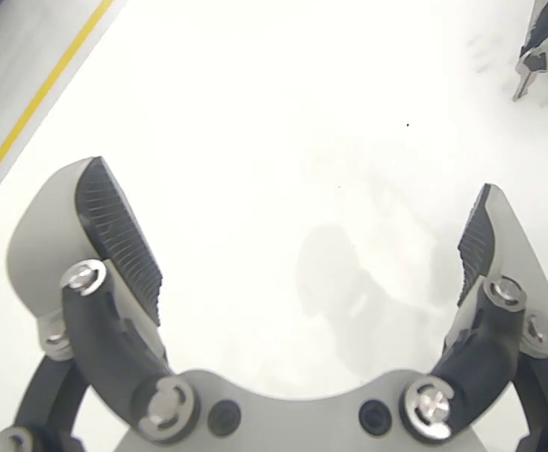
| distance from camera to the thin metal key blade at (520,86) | 6.7in |
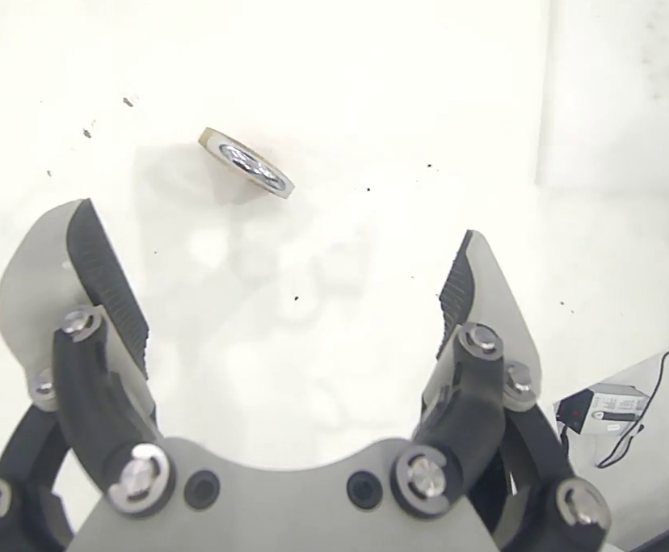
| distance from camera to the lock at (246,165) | 5.0in |
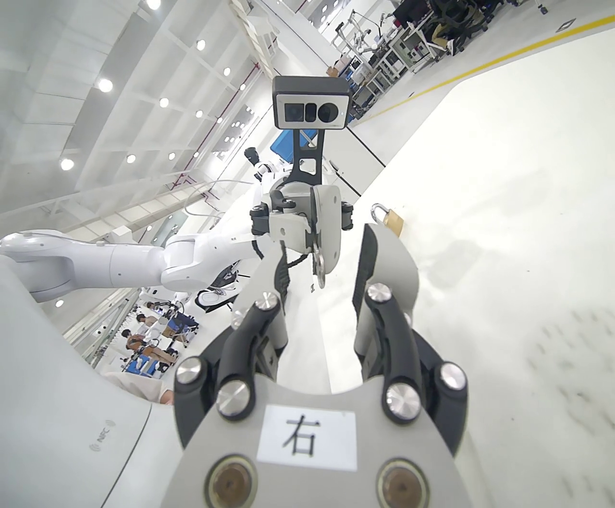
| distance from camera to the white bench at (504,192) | 9.7in |
